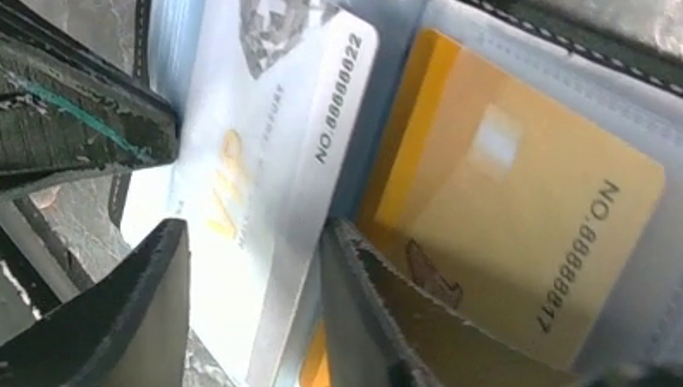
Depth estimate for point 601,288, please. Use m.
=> About 0.115 meters.
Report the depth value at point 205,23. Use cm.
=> About 16.3 centimeters.
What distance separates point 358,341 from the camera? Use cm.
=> About 8.7 centimeters.
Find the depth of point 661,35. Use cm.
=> About 11.3 centimeters.
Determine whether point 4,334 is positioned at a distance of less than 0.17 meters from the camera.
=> No.
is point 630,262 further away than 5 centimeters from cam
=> Yes.
